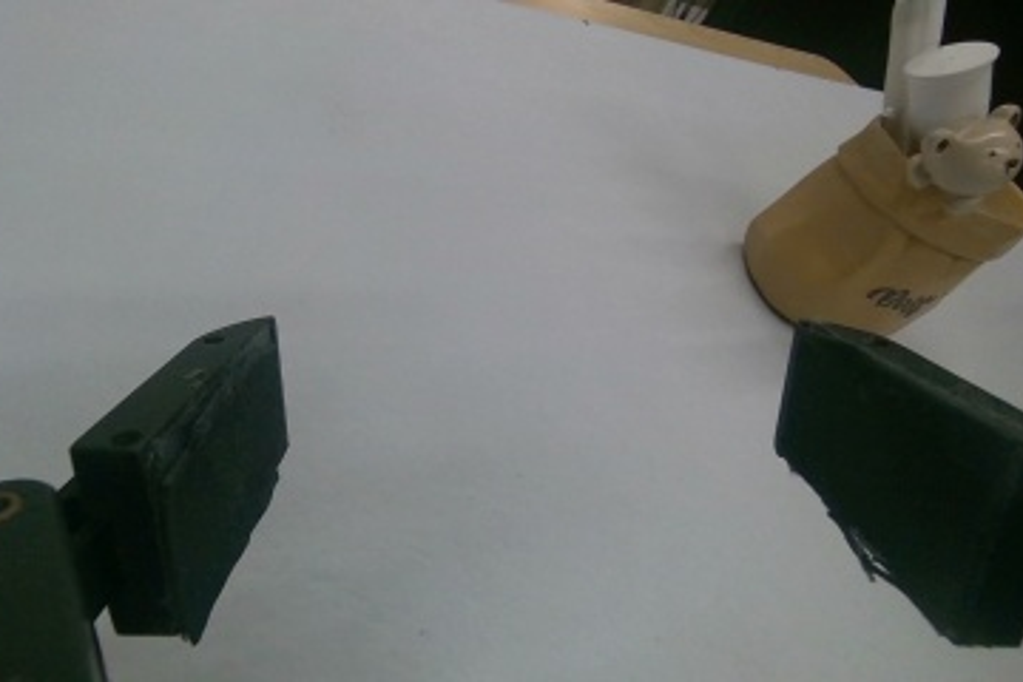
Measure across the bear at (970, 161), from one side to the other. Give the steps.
Actual span ≈ 2.7 cm
Edge pixels: (958, 124), (982, 196)
Span in pixels = √((982 - 958)² + (196 - 124)²) = 76 px
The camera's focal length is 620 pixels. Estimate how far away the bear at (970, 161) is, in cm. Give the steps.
Distance = focal length · actual span / span in pixels = 620 · 2.7 / 76 = 22.0 cm
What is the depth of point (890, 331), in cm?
27.7
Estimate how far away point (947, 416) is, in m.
0.071
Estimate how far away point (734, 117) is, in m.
0.413
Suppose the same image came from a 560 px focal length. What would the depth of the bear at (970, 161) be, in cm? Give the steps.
Distance = focal length · actual span / span in pixels = 560 · 2.7 / 76 = 19.9 cm
